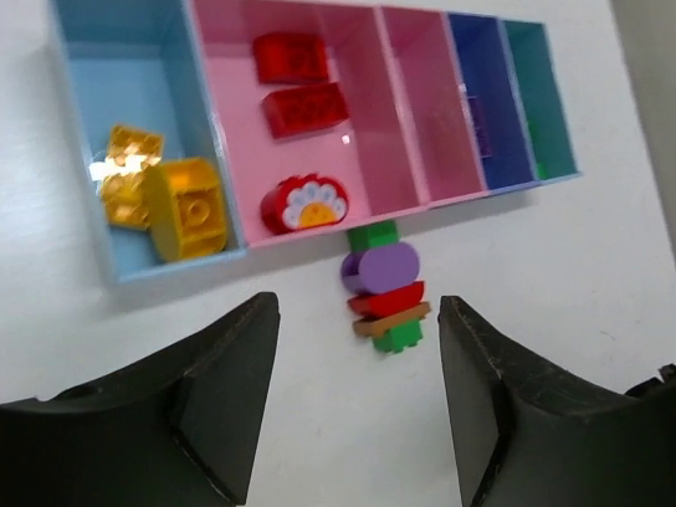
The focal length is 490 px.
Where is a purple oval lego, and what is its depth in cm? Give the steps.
Pixel: (382, 270)
Opposite edges: (343, 279), (418, 260)
Apparent size = sqrt((418 - 343)**2 + (279 - 260)**2) = 77 px
True size ~ 6.8 cm
Distance from the camera = focal length * true size / apparent size = 490 * 6.8 / 77 = 43.3 cm
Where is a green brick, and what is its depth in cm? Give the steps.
Pixel: (379, 234)
Opposite edges: (349, 242), (396, 229)
Apparent size = sqrt((396 - 349)**2 + (242 - 229)**2) = 49 px
True size ~ 4.2 cm
Distance from the camera = focal length * true size / apparent size = 490 * 4.2 / 49 = 42.0 cm
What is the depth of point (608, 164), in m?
0.68
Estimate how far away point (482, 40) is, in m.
0.48
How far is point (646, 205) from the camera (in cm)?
73.4
